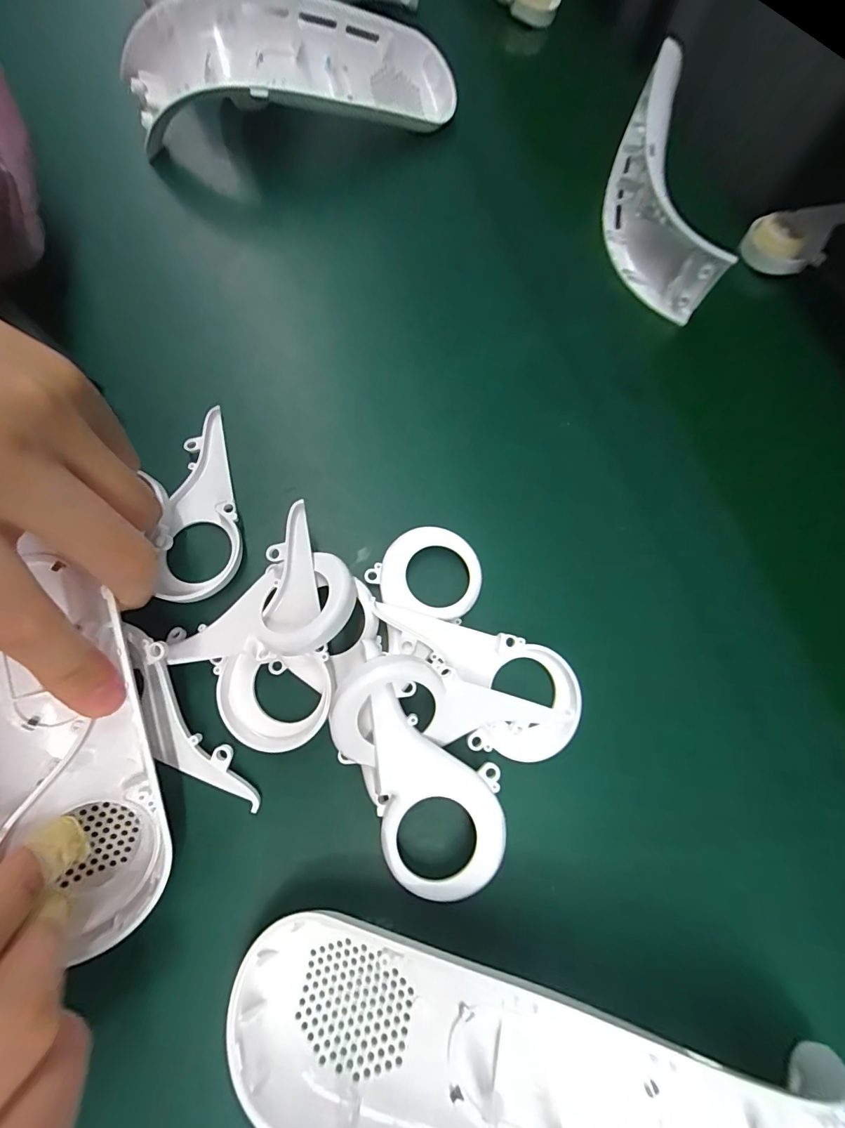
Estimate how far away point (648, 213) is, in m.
0.24
